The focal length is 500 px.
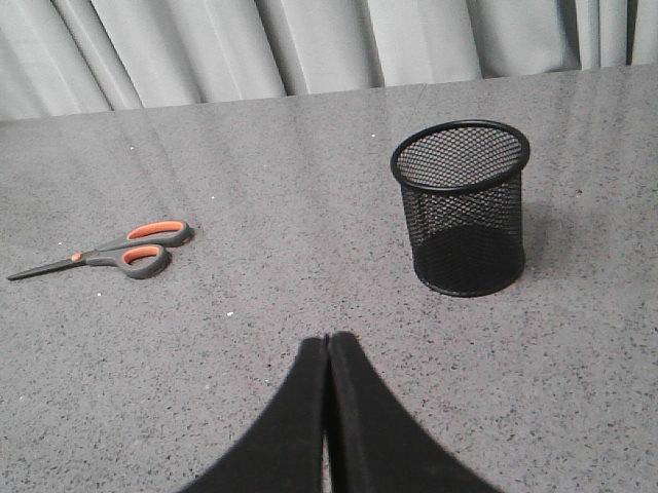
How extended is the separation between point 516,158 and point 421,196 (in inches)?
2.93

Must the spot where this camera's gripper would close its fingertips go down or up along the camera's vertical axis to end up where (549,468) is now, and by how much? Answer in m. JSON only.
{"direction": "down", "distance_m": 0.085}

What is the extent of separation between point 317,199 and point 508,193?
0.23 meters

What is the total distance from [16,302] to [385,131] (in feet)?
1.38

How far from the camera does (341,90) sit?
2.382ft

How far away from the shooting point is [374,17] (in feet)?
2.15

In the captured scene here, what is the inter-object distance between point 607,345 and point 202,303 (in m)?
0.30

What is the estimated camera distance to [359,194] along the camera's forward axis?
1.633 feet

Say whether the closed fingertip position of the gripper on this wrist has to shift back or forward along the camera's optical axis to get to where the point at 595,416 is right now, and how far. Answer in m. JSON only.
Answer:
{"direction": "forward", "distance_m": 0.153}

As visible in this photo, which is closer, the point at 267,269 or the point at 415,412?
the point at 415,412

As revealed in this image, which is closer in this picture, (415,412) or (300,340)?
(415,412)

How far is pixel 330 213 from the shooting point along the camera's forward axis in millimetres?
485

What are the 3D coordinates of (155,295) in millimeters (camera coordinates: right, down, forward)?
(-156, 52, 444)

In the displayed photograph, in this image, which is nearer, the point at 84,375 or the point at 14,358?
the point at 84,375

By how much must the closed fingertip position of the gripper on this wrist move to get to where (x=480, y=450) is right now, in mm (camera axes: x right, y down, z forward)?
(78, 83, 153)

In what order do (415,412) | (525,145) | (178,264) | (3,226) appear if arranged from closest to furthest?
(415,412) → (525,145) → (178,264) → (3,226)

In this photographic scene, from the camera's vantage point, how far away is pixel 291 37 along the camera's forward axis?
2.314 feet

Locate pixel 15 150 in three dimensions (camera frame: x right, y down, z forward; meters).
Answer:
(-0.527, -0.142, 0.844)

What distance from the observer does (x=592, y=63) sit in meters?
0.60

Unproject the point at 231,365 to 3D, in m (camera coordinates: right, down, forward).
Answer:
(-0.072, 0.092, 0.359)

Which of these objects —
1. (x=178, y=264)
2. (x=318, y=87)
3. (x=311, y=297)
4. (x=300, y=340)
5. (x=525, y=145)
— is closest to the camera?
(x=525, y=145)

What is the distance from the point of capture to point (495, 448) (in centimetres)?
26.9

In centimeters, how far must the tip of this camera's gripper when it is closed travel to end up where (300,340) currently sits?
25.0

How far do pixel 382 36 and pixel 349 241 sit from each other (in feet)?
1.16

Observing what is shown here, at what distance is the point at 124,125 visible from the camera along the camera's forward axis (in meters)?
0.81

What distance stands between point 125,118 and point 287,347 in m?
0.64

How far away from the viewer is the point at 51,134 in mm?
871
